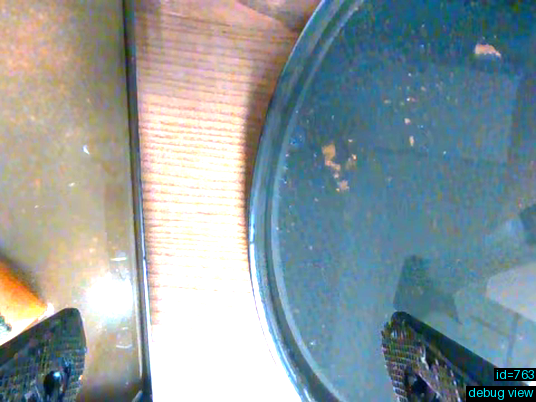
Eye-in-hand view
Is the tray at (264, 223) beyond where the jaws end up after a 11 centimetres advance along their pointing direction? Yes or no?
No

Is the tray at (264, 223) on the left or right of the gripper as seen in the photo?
Right

